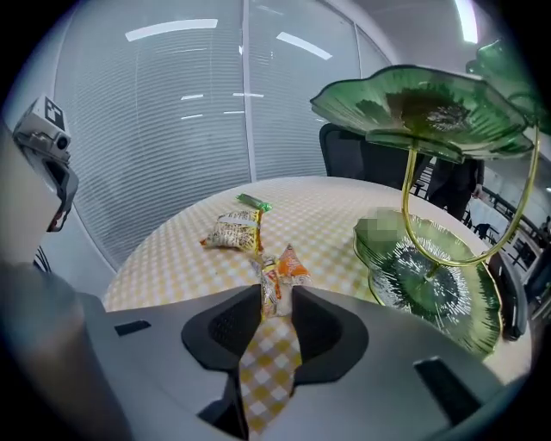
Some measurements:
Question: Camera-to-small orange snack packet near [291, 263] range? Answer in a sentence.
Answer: I'd estimate 5.1 in.

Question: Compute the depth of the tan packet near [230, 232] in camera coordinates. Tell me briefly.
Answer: 7.5 in or so.

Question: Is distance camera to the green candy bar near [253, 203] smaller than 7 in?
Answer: no

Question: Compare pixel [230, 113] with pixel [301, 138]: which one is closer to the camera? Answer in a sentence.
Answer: Pixel [230, 113] is nearer the lens.

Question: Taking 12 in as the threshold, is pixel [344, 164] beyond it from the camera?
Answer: yes

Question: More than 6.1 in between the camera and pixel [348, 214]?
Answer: yes

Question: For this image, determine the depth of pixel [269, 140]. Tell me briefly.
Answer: Looks like 27.0 in.

